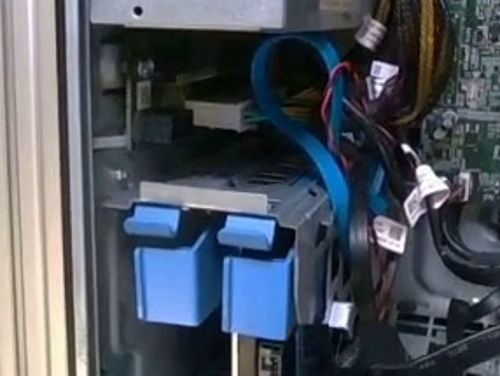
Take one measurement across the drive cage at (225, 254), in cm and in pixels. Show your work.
Real span: about 6.8 cm
Edges: (135, 276), (330, 230)
Span in the image = sqrt((330 - 135)^2 + (276 - 230)^2) = 200 px
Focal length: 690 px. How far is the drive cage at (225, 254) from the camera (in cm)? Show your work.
Depth = focal length * real span / span in the image = 690 * 6.8 / 200 = 23.5 cm
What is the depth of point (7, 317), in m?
0.45
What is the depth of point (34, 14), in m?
0.41
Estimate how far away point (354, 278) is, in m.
0.25
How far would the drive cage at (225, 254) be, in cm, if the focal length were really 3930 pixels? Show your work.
Depth = focal length * real span / span in the image = 3930 * 6.8 / 200 = 133.6 cm
